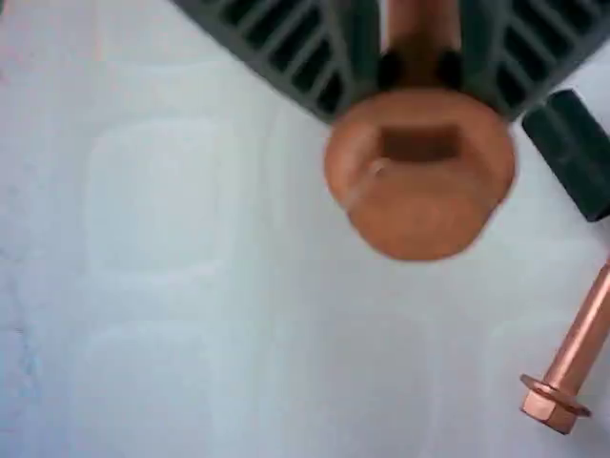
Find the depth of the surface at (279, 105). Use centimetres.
That's 27 centimetres.
